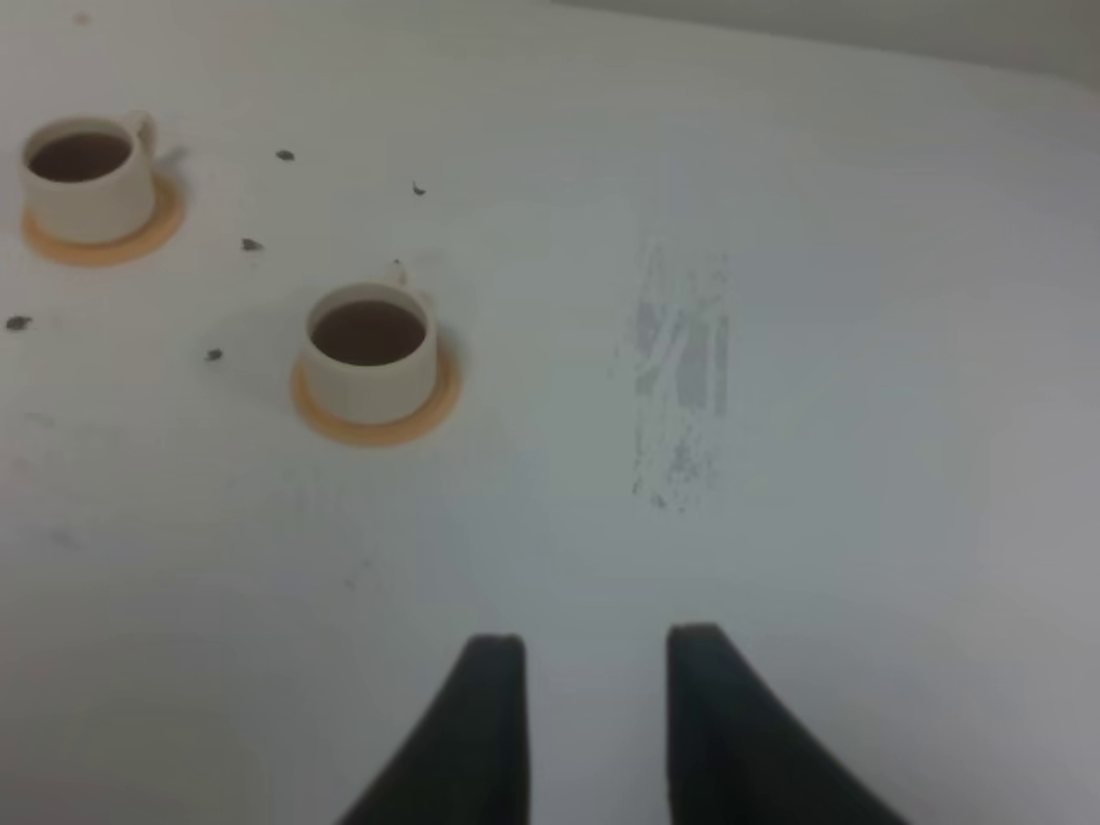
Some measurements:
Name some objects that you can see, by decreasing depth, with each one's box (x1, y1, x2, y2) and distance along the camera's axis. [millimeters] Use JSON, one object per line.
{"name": "round wooden coaster", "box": [22, 175, 184, 266], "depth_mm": 526}
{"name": "white mug", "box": [21, 112, 156, 244], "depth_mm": 493}
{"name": "round wooden coaster", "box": [290, 345, 461, 447], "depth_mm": 463}
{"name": "white mug", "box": [301, 282, 438, 425], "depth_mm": 438}

